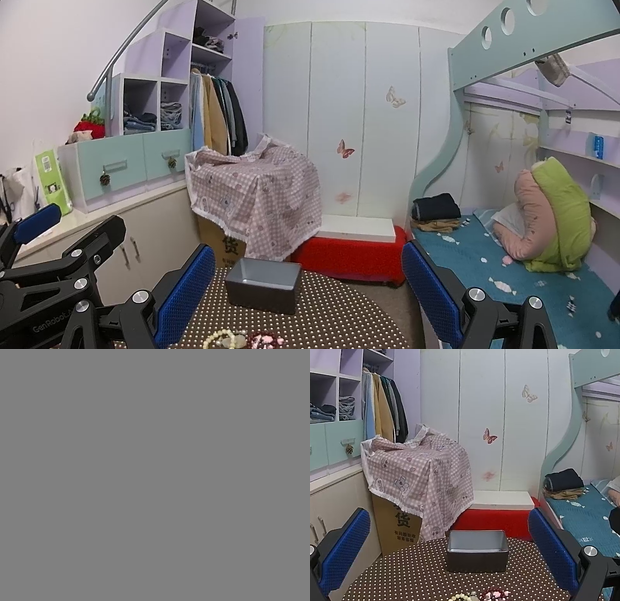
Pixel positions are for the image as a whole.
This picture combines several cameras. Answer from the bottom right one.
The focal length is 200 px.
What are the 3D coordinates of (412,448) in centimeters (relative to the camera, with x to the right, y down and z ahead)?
(-41.3, -20.9, 151.4)

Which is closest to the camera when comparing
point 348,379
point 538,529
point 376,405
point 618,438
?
point 538,529

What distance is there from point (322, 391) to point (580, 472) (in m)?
2.230

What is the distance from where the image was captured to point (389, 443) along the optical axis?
1.252 meters

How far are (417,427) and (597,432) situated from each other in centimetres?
172.3

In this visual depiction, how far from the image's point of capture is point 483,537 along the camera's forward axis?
0.486 m

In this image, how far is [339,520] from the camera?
89.9 cm

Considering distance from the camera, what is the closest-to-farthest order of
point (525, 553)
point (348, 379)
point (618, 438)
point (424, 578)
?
point (424, 578) < point (525, 553) < point (348, 379) < point (618, 438)

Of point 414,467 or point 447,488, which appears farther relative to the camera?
point 447,488

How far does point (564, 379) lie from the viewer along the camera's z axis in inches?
58.77

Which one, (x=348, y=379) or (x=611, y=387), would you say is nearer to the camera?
(x=348, y=379)

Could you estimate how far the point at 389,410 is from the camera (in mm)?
1364

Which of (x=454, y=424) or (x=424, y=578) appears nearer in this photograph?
(x=424, y=578)

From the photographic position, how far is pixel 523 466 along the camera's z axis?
69.87 inches

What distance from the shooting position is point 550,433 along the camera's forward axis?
165.2 cm

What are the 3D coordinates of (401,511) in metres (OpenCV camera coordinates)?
(-0.396, 0.234, 1.190)

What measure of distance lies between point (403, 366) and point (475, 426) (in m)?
0.872

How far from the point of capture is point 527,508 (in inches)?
60.54

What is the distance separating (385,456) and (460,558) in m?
0.869

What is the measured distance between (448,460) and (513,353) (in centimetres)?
112.5

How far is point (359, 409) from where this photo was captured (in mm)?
1184

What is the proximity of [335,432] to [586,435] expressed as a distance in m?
2.023

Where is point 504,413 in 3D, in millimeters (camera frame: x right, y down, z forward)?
(350, -531, 1663)
